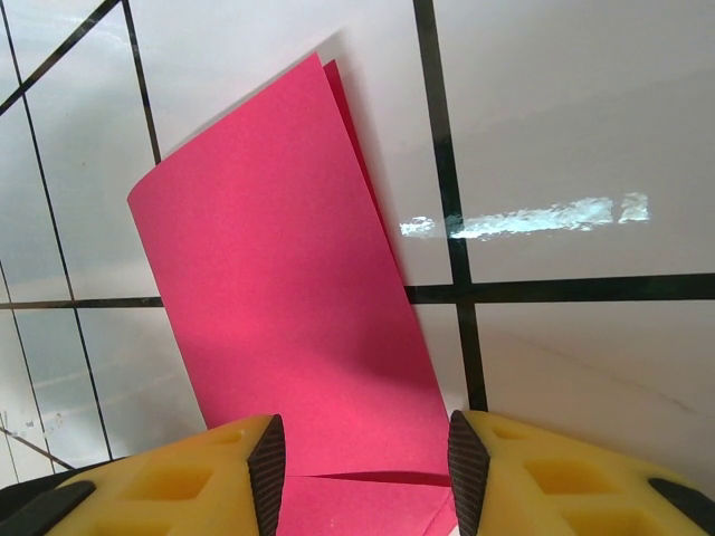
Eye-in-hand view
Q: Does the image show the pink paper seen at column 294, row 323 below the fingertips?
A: Nope
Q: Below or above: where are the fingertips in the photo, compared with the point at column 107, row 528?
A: Above
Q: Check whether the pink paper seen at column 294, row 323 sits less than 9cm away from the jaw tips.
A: Yep
